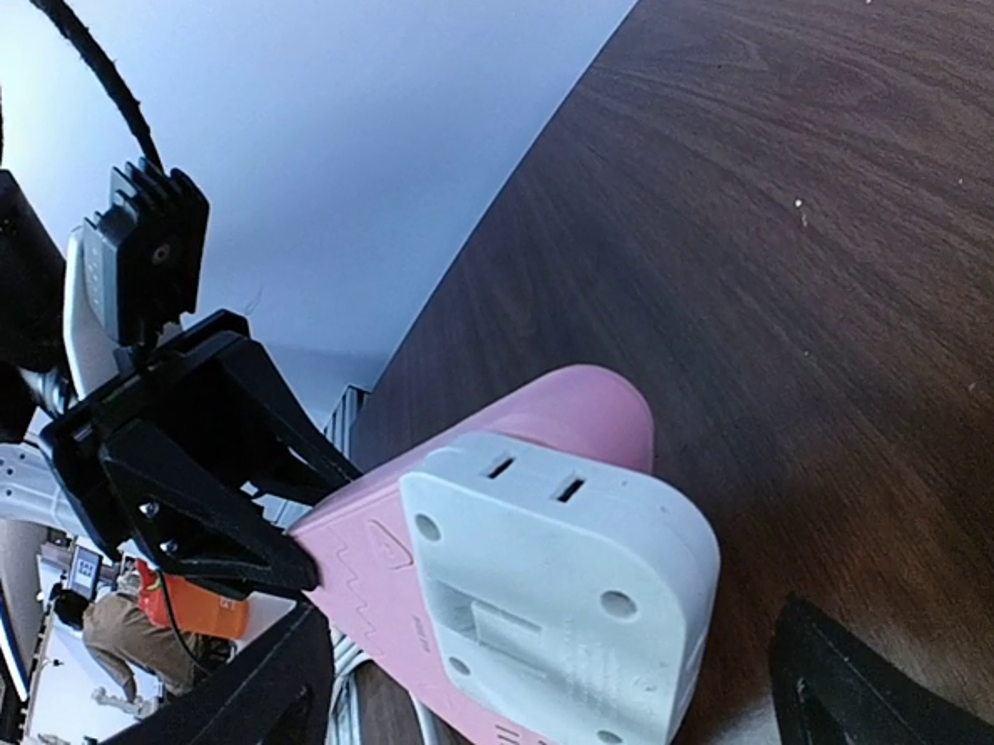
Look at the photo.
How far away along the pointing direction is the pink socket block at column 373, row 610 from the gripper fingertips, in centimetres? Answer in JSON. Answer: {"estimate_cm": 4.1}
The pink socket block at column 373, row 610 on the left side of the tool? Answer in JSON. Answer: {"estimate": true}
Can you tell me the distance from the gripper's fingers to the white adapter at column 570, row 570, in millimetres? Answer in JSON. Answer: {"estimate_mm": 31}
